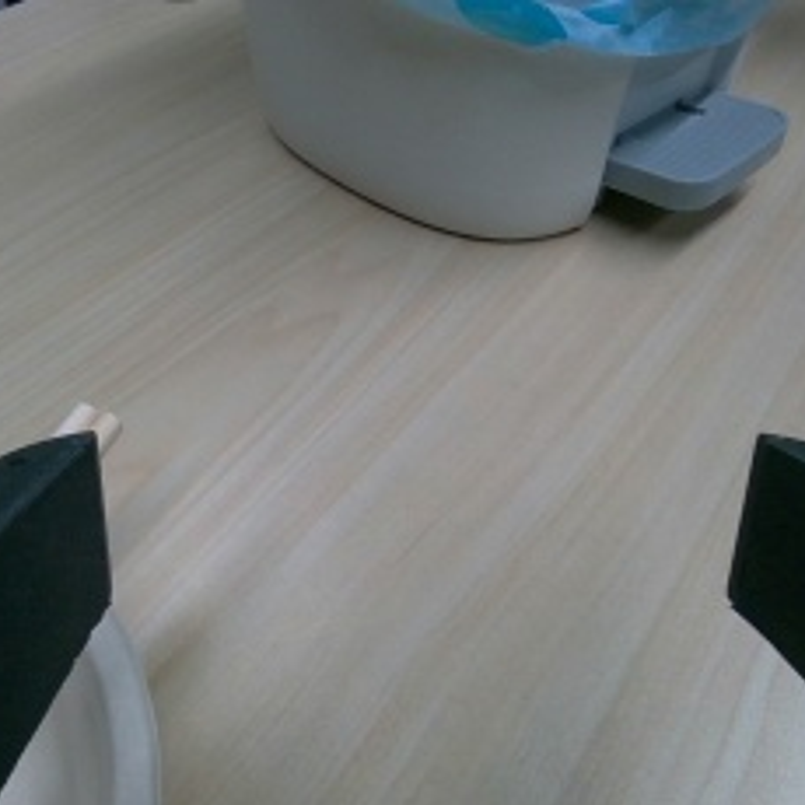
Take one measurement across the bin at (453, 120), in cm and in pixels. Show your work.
True size ≈ 19.5 cm
Edge pixels: (264, 100), (776, 153)
Apparent size = sqrt((776 - 264)^2 + (153 - 100)^2) = 515 px
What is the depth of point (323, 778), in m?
0.16
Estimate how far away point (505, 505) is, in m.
0.20
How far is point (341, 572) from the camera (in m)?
0.19
